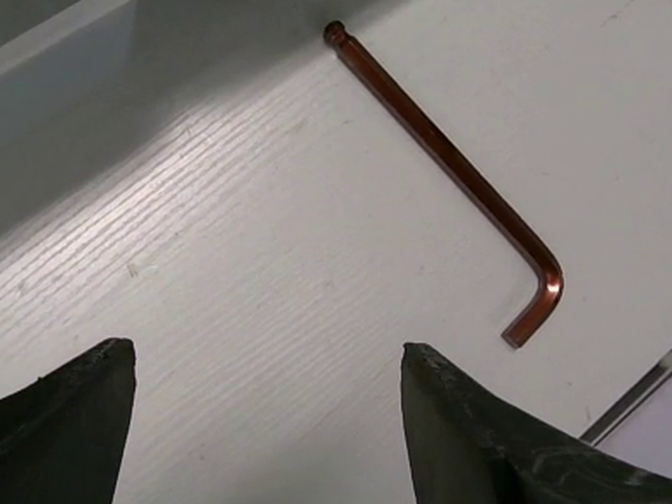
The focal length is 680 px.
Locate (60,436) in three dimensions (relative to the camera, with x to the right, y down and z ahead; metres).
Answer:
(-0.043, 0.029, 0.100)

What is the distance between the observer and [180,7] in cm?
31.6

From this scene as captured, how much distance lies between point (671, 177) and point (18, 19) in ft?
1.104

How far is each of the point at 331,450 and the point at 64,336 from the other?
13.3 centimetres

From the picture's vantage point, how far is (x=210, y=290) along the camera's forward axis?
307mm

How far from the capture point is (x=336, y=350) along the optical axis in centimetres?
31.8

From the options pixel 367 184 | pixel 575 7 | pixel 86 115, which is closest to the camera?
pixel 86 115

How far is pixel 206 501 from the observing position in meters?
0.297

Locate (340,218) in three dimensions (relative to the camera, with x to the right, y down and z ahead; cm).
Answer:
(0.2, -1.6, 32.5)

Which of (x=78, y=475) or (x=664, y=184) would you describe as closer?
(x=78, y=475)

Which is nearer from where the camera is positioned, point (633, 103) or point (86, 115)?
point (86, 115)

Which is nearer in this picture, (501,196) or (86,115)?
(86,115)

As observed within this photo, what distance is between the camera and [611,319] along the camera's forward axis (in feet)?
1.162

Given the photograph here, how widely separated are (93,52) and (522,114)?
0.215 metres

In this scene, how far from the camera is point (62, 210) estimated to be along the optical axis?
11.59 inches

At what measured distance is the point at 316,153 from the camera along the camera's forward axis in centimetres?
32.5

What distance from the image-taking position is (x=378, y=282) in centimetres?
32.6

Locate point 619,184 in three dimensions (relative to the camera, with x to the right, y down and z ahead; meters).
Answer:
(0.148, -0.035, 0.363)

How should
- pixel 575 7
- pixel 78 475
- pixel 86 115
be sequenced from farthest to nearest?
1. pixel 575 7
2. pixel 86 115
3. pixel 78 475

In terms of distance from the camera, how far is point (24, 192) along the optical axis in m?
0.291

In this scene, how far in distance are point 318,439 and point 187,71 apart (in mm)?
183

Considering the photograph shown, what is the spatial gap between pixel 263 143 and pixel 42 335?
0.133 metres

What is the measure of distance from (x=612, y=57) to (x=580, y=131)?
4.6cm
